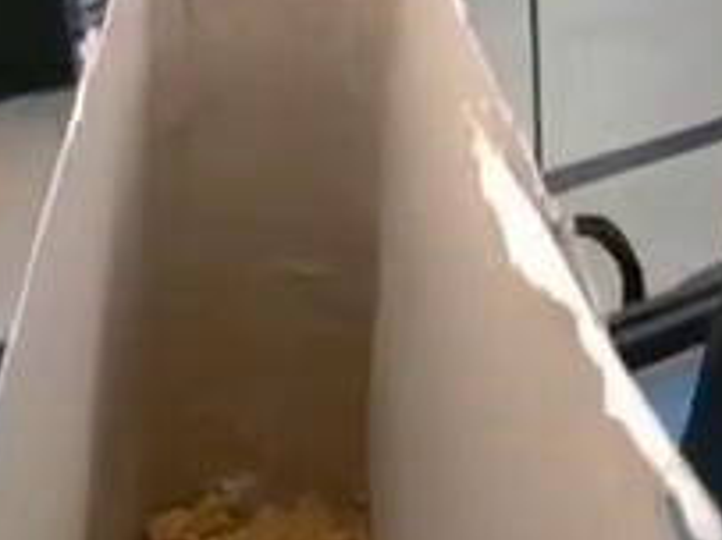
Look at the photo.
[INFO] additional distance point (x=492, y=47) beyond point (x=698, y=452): 2.2 meters
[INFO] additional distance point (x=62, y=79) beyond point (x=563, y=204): 0.4 meters
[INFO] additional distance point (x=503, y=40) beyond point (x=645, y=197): 0.5 meters
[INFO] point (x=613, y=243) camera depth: 1.7 meters
